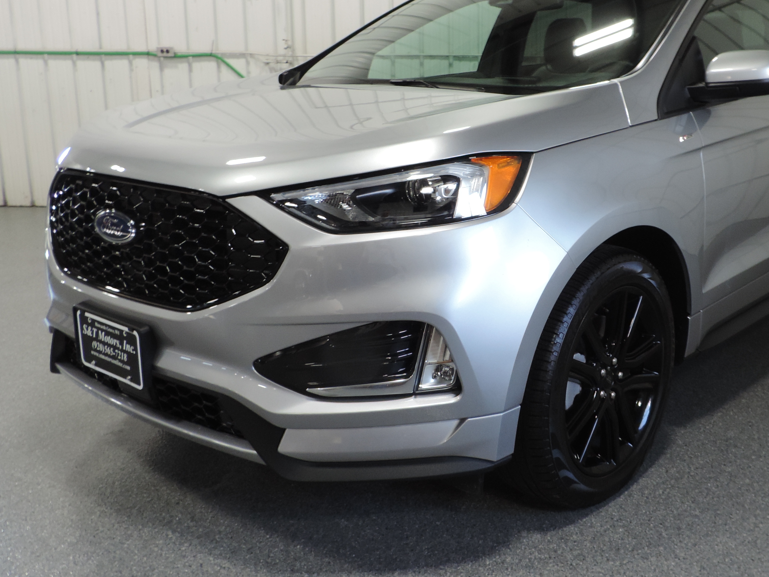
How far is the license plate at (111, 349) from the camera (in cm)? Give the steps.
Edge pixels: (76, 307), (142, 390)
Real span ≈ 27.2 cm
Span in pixels = √((142 - 76)² + (390 - 307)²) = 106 px
Focal length ≈ 860 px
Depth = focal length · real span / span in pixels = 860 · 27.2 / 106 = 220.7 cm
